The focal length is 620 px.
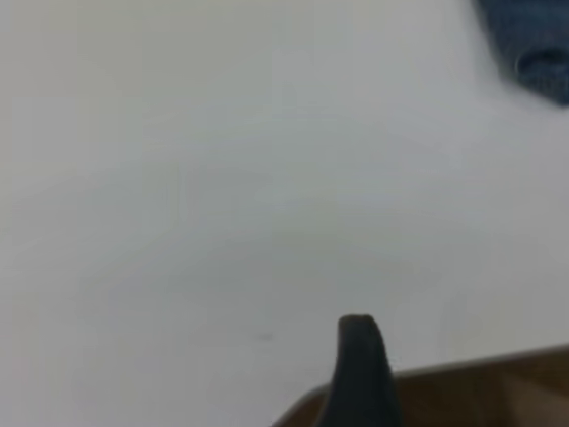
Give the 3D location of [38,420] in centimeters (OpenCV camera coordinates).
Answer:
(-15.2, 12.8, 38.5)

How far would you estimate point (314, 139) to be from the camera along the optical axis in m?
0.495

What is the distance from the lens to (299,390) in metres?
0.390

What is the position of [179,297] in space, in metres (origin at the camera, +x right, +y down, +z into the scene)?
(-0.072, 0.058, 0.425)

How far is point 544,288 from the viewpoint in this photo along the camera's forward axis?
42.0 cm

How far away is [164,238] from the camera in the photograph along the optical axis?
449 mm

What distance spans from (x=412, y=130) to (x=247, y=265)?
17.4 cm

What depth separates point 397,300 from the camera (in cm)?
41.8

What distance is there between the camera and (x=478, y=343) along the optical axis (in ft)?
1.316

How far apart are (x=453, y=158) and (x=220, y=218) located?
0.604ft

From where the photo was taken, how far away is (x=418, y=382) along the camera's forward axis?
0.393 metres

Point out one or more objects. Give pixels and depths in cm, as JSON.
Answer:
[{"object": "pants", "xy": [545, 39], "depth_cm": 46.7}]

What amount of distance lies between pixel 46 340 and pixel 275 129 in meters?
0.232

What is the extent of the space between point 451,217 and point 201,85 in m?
0.230

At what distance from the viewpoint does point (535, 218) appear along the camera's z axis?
1.473 ft
